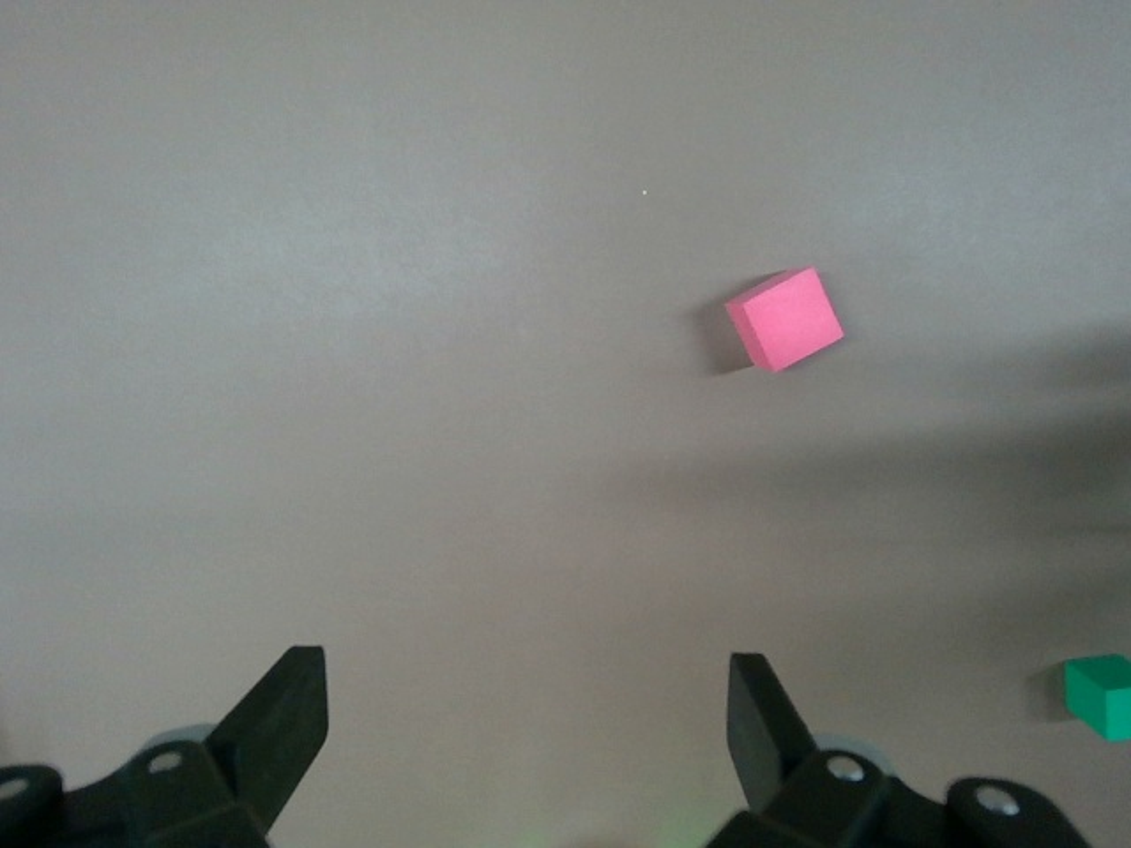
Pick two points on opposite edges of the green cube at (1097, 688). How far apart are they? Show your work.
Actual size ≈ 6.3 cm
Edges: (1097, 658), (1097, 730)
Apparent size = 730 − 658 = 72 px
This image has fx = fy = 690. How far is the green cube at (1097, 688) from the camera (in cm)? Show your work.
Depth = focal length × actual size / apparent size = 690 × 6.3 / 72 = 60.4 cm
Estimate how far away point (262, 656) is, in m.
0.640
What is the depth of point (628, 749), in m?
0.653
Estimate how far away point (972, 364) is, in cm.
58.1
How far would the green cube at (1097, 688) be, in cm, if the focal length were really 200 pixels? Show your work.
Depth = focal length × actual size / apparent size = 200 × 6.3 / 72 = 17.5 cm
